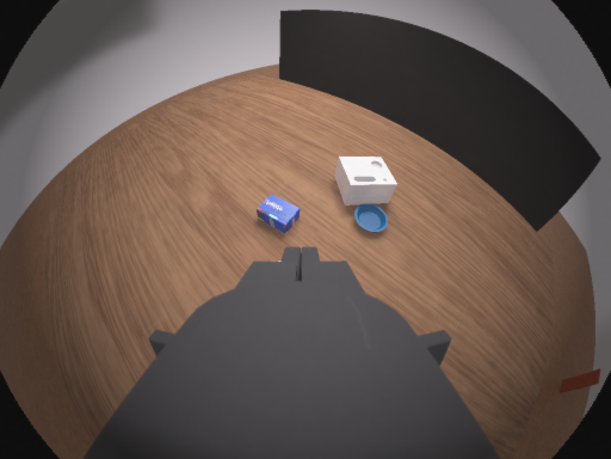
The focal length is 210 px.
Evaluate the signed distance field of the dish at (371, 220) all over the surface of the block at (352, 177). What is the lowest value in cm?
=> Around 0.7 centimeters
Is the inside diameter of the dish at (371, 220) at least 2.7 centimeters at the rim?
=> Yes
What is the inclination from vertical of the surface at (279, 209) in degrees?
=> Around 90°
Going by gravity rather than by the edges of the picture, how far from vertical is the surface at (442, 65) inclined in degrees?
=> Around 0°
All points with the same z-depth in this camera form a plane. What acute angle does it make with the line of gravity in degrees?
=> Around 56°
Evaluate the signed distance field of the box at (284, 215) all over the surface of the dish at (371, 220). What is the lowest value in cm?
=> Around 8.1 centimeters
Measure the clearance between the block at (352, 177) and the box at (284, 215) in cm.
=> Around 7.6 centimeters
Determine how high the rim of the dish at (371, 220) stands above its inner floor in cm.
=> Around 0.8 centimeters
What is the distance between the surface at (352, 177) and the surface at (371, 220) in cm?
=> Around 7.2 centimeters
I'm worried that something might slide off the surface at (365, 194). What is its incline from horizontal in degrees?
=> Around 90°
